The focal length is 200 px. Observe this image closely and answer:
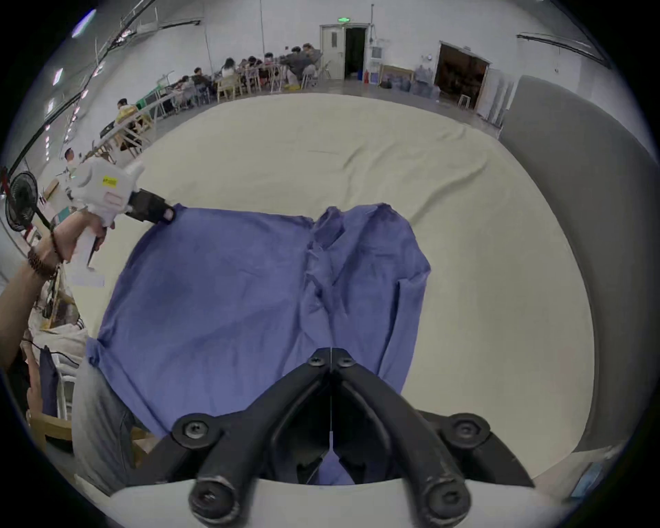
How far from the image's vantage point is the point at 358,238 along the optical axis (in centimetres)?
25.5

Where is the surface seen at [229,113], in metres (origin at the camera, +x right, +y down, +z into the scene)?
(-0.519, -0.779, 0.727)

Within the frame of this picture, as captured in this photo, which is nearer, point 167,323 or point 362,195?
point 167,323

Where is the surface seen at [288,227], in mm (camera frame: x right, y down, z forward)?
(-62, -54, 281)

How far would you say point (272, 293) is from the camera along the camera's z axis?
229 mm

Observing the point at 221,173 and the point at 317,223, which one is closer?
the point at 317,223

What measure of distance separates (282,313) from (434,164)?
0.486 metres

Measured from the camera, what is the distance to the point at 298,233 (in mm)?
275

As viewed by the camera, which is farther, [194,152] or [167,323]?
[194,152]

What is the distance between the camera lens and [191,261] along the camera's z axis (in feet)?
0.836

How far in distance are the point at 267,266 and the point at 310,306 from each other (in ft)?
0.268

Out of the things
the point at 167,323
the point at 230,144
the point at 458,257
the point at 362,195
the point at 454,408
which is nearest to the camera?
the point at 454,408

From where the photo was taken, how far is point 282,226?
0.282 metres

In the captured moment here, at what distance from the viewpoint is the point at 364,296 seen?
230 mm

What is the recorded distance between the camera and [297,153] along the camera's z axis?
1.361ft

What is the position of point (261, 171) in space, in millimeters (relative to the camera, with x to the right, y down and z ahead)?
(-148, -199, 375)

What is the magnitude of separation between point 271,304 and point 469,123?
5.055m

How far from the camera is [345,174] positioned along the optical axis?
1.195 ft

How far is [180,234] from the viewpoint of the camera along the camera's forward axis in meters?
0.278

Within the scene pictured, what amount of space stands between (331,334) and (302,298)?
0.054 meters

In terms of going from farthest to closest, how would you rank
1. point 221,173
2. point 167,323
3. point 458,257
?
point 221,173, point 458,257, point 167,323

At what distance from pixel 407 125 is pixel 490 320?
0.691 m

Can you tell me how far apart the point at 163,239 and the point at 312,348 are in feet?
1.088
